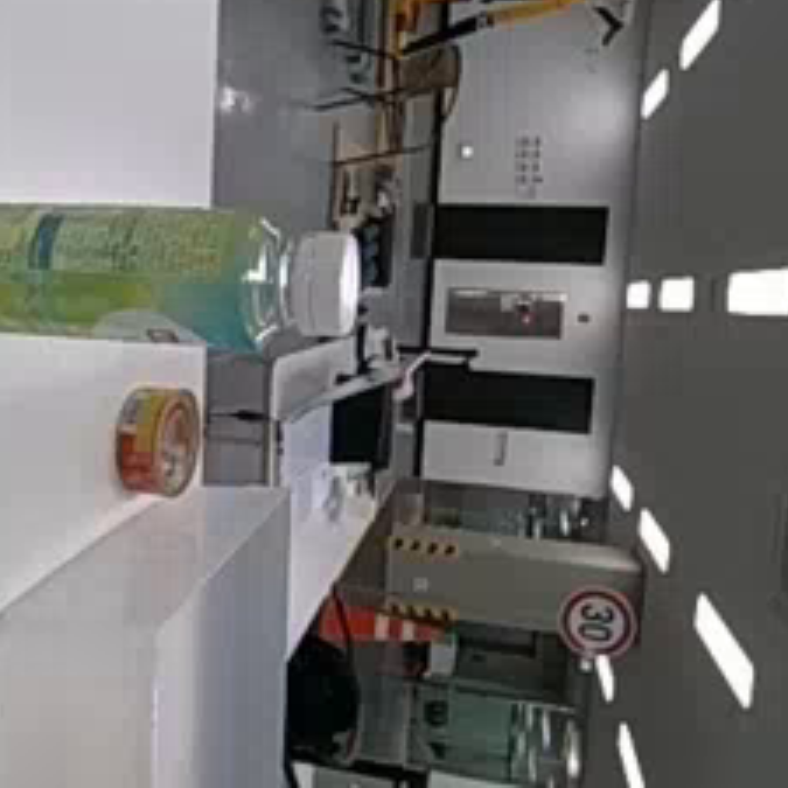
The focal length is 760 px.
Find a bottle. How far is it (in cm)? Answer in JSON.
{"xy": [166, 274], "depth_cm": 28.5}
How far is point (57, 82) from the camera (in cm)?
41.3
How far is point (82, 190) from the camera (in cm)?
44.8
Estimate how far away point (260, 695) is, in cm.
65.2
